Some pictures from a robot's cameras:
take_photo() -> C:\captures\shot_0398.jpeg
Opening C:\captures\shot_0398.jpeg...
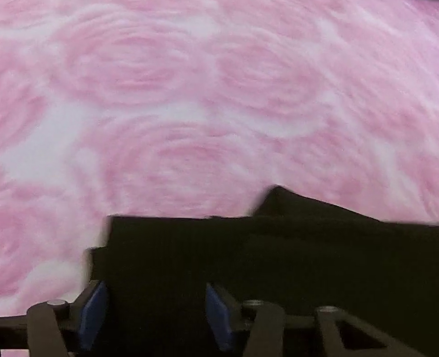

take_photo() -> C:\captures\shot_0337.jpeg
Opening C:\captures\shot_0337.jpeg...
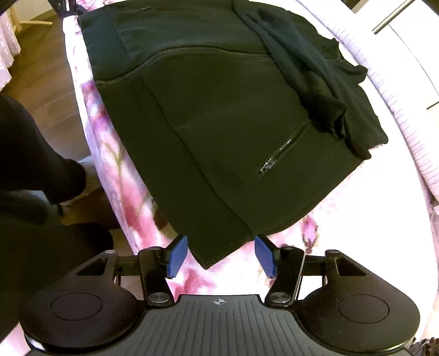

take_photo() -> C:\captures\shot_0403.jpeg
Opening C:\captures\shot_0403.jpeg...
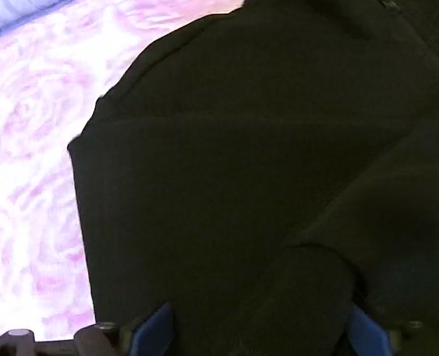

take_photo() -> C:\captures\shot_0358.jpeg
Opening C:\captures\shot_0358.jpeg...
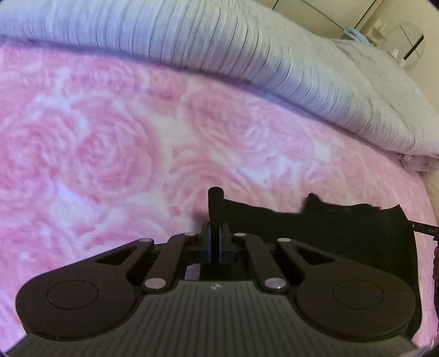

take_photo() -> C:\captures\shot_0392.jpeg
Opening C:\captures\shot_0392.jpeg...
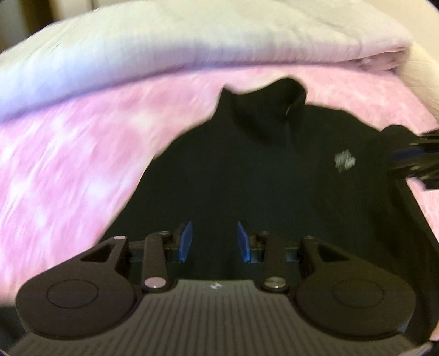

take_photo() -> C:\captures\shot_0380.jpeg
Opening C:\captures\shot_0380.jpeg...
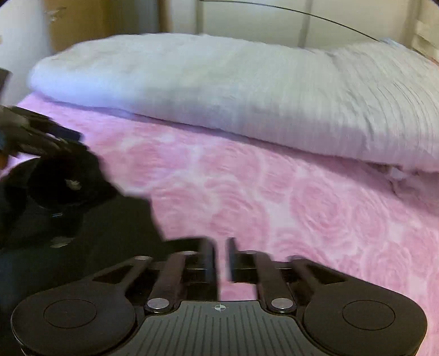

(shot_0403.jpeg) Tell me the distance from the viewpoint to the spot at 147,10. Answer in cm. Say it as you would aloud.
thirty-three centimetres
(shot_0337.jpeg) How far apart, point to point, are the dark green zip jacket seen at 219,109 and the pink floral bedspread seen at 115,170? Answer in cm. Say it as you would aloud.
fourteen centimetres
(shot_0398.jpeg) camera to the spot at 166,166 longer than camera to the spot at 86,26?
no
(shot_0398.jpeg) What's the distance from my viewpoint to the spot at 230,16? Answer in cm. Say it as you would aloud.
thirty-two centimetres
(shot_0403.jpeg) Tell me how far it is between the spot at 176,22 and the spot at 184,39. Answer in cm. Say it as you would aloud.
four centimetres
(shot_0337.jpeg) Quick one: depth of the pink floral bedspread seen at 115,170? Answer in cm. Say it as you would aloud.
nineteen centimetres
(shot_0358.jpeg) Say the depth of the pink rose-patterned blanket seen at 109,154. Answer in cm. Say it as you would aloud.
sixteen centimetres
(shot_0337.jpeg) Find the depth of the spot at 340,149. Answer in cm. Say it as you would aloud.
thirty centimetres
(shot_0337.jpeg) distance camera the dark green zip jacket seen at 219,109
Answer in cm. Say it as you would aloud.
twenty-three centimetres
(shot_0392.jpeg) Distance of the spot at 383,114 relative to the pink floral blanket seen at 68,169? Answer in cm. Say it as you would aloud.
seventy-six centimetres
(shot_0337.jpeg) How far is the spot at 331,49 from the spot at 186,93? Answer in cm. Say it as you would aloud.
fifty-two centimetres
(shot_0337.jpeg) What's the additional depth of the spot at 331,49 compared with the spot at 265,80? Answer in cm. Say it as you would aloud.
thirteen centimetres
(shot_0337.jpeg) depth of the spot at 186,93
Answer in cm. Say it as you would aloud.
twenty-two centimetres
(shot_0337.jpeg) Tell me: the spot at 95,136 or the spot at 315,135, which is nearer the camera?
the spot at 95,136
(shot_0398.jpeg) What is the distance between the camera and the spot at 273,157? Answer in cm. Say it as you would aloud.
twenty-four centimetres
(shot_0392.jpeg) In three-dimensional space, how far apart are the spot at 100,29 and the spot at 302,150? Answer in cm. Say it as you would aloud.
fifty centimetres
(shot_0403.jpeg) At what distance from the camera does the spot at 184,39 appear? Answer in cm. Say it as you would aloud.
twenty-eight centimetres
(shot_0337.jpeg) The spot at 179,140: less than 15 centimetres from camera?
no
